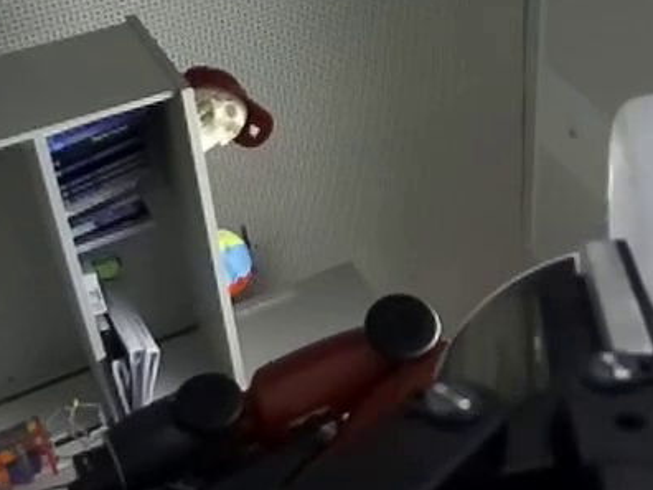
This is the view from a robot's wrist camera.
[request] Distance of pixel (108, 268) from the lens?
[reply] Along the camera's viewing axis, pixel (108, 268) is 9.2 feet out.
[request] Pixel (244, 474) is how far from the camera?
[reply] The camera sees pixel (244, 474) at a depth of 6.2 feet.
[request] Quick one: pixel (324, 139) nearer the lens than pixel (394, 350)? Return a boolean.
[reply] false
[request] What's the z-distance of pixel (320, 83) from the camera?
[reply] From the viewpoint of this photo, pixel (320, 83) is 9.9 feet away.
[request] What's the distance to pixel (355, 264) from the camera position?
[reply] Measured from the camera, pixel (355, 264) is 11.1 feet away.
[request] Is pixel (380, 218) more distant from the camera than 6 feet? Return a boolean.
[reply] true
